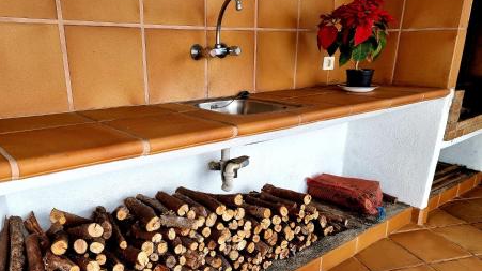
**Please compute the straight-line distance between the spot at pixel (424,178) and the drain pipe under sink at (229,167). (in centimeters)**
131.2

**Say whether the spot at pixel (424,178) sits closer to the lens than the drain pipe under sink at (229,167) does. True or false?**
false

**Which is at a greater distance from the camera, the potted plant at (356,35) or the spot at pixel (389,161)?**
spot at pixel (389,161)

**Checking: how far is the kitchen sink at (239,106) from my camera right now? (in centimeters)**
221.3

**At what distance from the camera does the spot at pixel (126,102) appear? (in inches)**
76.0

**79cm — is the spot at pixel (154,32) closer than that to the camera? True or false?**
false

